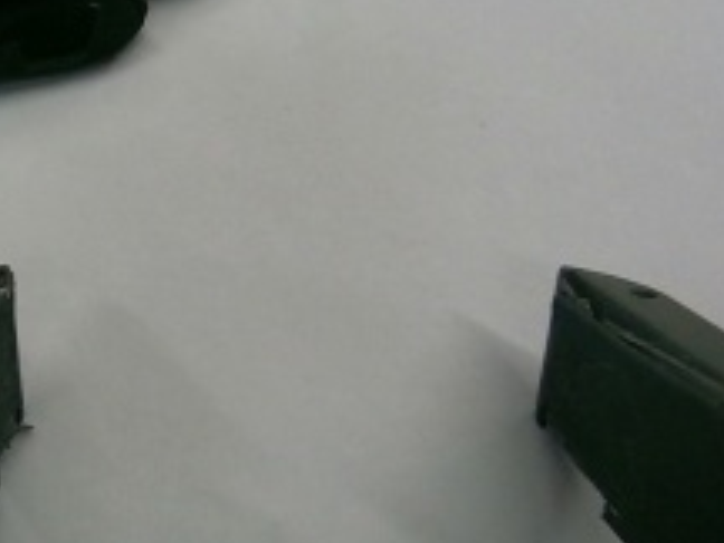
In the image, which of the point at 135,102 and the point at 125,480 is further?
the point at 135,102

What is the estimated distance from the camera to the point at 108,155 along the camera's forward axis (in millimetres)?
122

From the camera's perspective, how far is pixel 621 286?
0.299 feet

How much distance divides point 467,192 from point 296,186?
1.15 inches

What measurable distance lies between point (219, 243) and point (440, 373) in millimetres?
40

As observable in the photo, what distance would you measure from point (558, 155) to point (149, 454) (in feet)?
0.287

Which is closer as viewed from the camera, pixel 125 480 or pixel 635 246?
pixel 125 480

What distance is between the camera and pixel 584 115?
0.471ft

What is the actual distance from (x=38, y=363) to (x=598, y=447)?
7.5 cm

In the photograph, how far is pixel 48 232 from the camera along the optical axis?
0.113 metres

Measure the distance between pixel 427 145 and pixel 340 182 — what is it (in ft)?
0.059

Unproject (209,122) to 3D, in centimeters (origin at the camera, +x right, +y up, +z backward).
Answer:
(-2.8, 2.7, -12.9)

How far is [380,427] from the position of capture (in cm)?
10.7

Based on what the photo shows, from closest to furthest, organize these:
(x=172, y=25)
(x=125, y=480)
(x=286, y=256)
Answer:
(x=125, y=480), (x=286, y=256), (x=172, y=25)

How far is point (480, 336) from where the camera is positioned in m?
0.117

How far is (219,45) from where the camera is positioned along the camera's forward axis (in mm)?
138

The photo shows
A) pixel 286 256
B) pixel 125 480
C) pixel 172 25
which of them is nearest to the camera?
pixel 125 480

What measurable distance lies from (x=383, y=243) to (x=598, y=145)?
1.80 inches

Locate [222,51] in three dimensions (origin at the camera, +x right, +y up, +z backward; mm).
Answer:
(-27, 42, -138)

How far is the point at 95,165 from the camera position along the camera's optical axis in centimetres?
12.1

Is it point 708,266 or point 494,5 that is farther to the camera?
point 494,5

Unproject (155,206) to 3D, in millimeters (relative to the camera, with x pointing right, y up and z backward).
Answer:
(-35, 11, -119)

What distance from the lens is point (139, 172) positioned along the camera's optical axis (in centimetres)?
12.1
